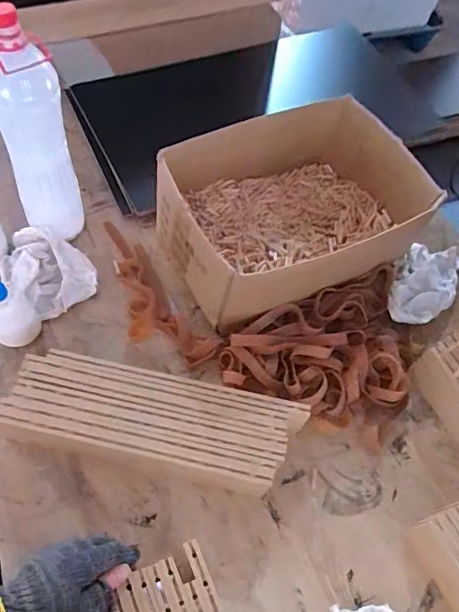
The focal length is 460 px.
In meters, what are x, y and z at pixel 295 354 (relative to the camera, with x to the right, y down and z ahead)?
(0.089, 0.079, 0.664)

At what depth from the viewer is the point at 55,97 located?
63.0 cm

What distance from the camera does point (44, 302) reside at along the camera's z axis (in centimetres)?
69.7

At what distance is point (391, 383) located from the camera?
674mm

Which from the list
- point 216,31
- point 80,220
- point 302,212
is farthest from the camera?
point 216,31

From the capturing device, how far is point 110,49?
120.0cm

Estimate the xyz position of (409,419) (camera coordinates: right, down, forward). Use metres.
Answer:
(0.258, 0.176, 0.681)

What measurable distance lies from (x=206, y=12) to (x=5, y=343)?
0.931 meters

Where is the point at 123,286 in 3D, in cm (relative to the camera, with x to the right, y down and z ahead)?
(-17.4, -1.9, 74.9)

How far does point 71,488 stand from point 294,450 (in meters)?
0.303

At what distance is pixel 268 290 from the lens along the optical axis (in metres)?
0.657

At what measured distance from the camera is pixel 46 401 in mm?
553

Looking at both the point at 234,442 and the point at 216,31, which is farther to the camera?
the point at 216,31

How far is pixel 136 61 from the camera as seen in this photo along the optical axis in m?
1.262

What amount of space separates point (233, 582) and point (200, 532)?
0.072 m

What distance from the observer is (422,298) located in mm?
776

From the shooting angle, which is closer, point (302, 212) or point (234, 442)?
point (234, 442)

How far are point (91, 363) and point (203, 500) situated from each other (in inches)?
9.12

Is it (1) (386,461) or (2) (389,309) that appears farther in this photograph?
(2) (389,309)

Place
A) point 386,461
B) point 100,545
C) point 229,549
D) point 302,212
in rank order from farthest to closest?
point 302,212 → point 386,461 → point 229,549 → point 100,545

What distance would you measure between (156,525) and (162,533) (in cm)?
1.2

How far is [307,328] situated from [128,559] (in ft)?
1.307

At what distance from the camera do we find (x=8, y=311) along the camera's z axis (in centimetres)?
58.0
